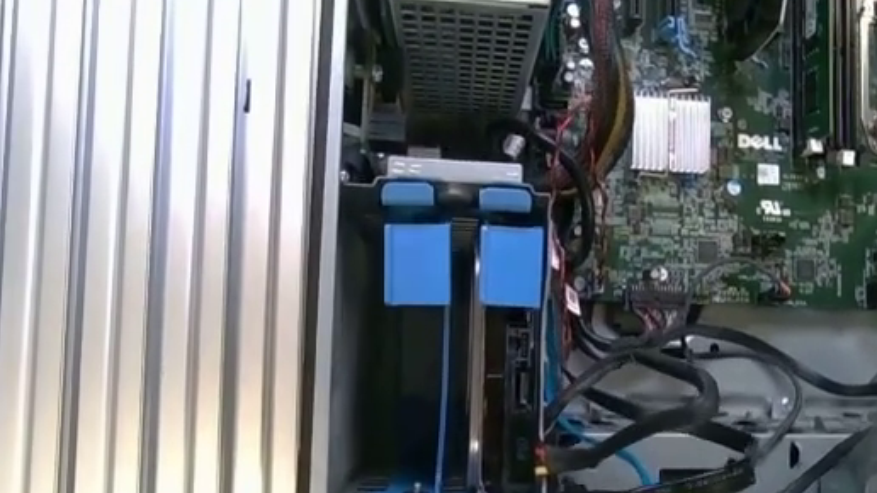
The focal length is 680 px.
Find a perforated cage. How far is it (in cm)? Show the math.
Pixel: (471, 53)
Endpoints: (404, 56), (533, 65)
Size in the image = √((533 − 404)² + (65 − 56)²) = 129 px
Real size ≈ 5.0 cm
Depth = focal length × real size / size in the image = 680 × 5.0 / 129 = 26.4 cm
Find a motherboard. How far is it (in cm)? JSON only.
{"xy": [852, 175], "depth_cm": 39.0}
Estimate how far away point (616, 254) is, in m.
0.37
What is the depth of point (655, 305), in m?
0.36
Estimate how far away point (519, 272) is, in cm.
22.1
